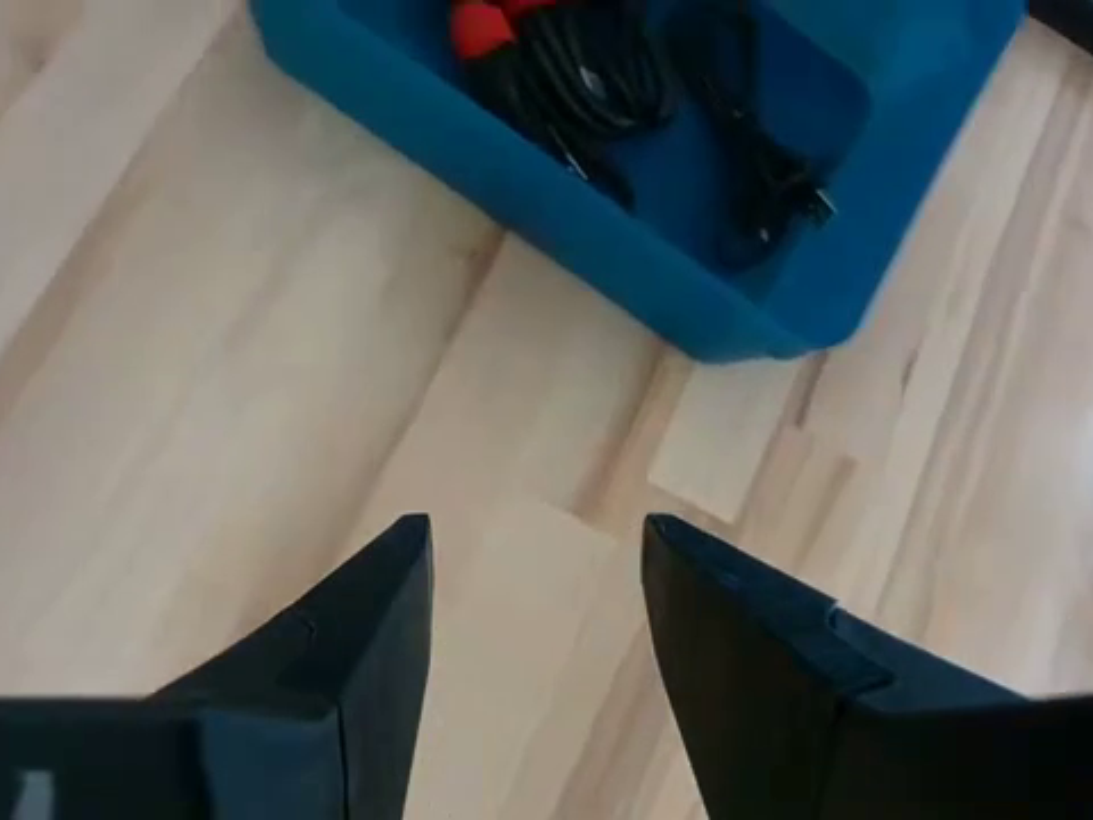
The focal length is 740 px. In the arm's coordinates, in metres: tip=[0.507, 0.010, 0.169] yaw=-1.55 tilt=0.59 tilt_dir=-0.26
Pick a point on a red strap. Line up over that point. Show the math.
Red strap: at (486, 37)
Spot straight below the gripper: (424, 559)
Error right in the picture ≈ 0.015 m
Error up in the picture ≈ 0.195 m
Picture right, in the arm's axes = (cos(yaw), sin(yaw)) = (cos(-1.55), sin(-1.55)) = (0.021, -1.000)
Picture up, in the arm's axes = (-sin(yaw), cos(yaw)) = (1.000, 0.021)
Move = error right × picture right + error up × picture up = 0.015 × (0.021, -1.000) + 0.195 × (1.000, 0.021) = (0.195, -0.011) m
Goal = tip + move = (0.507, 0.010) + (0.195, -0.011) = (0.702, -0.001) m
Length of the move = √(0.195² + (-0.011)²) = 0.195 m
Already lined up (within 0.02 m)? 0.195 ≥ 0.02, so no
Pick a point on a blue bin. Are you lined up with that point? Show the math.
Blue bin: at (875, 64)
Spot straight below the gripper: (424, 559)
Error right in the picture ≈ 0.202 m
Error up in the picture ≈ 0.226 m
Picture right, in the arm's axes = (cos(yaw), sin(yaw)) = (cos(-1.55), sin(-1.55)) = (0.021, -1.000)
Picture up, in the arm's axes = (-sin(yaw), cos(yaw)) = (1.000, 0.021)
Move = error right × picture right + error up × picture up = 0.202 × (0.021, -1.000) + 0.226 × (1.000, 0.021) = (0.230, -0.197) m
Goal = tip + move = (0.507, 0.010) + (0.230, -0.197) = (0.737, -0.187) m
Length of the move = √(0.230² + (-0.197)²) = 0.303 m
Lined up (within 0.02 m)? 0.303 ≥ 0.02, so no
